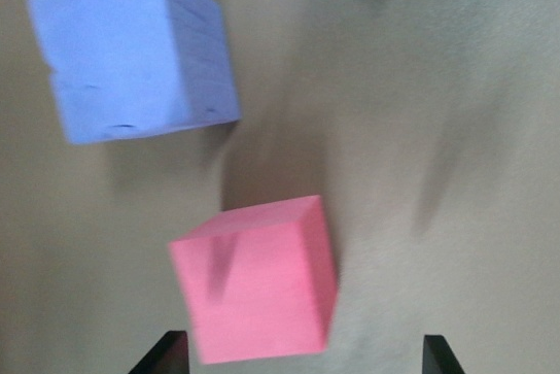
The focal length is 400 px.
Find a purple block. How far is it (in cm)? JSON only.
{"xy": [133, 40], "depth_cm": 16.0}
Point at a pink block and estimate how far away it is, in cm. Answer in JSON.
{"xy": [256, 272], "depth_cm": 17.2}
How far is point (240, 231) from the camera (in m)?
0.170
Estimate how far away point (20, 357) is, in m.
0.271
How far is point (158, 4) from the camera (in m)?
0.156
